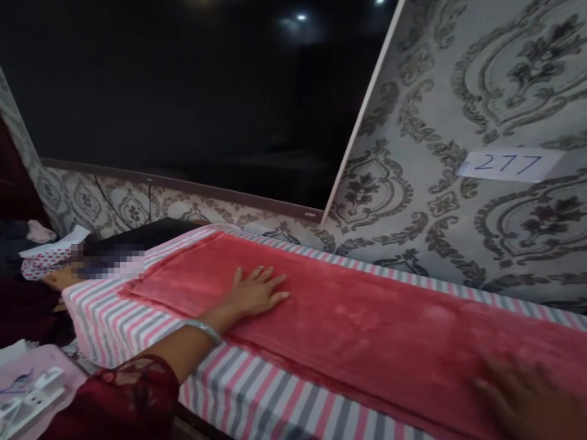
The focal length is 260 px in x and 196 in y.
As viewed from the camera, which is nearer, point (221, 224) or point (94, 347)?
point (94, 347)

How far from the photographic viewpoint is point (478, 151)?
63.6cm

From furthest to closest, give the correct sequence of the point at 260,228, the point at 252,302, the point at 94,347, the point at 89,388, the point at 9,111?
the point at 9,111 → the point at 260,228 → the point at 94,347 → the point at 252,302 → the point at 89,388

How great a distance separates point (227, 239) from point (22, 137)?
1285 mm

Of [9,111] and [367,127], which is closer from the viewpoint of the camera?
[367,127]

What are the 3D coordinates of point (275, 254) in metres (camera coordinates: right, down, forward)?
(-0.048, 0.119, 0.686)

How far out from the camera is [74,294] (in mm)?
437

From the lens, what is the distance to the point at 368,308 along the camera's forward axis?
52.8 cm

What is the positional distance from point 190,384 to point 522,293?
31.60 inches

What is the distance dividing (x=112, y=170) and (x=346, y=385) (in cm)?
115.3

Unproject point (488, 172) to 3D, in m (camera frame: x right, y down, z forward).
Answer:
(0.376, -0.116, 0.652)

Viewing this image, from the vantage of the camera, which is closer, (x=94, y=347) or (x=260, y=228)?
(x=94, y=347)

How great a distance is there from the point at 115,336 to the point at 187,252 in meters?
0.287

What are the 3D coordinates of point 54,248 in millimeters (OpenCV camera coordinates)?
(-1152, 168, 1044)

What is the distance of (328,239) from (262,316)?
0.427m

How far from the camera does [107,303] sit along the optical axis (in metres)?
0.430

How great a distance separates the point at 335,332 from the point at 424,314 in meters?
0.198

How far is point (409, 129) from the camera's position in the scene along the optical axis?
64.4 centimetres

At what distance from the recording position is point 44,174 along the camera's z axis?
119.2 centimetres

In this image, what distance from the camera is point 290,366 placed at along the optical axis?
377 mm

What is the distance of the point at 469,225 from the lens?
2.320ft

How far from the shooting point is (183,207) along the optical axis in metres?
0.948

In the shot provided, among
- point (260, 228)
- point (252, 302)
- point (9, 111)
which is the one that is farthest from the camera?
point (9, 111)
